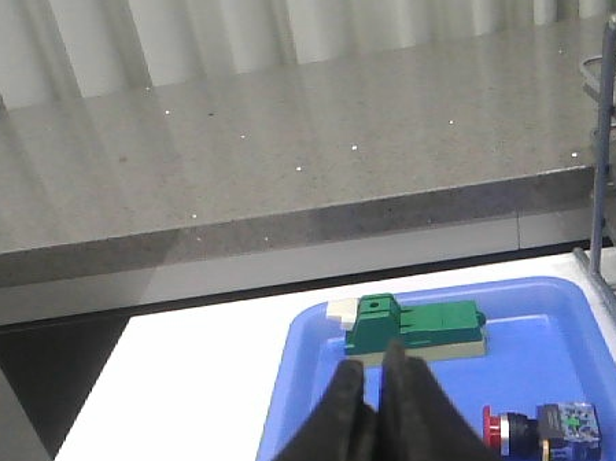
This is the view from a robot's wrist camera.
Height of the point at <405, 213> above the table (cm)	7
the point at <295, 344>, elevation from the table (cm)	3
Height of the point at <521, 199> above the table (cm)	7
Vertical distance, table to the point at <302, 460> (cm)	30
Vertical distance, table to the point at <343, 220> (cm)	7
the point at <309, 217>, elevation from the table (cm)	8
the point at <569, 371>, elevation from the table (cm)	0
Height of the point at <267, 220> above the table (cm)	9
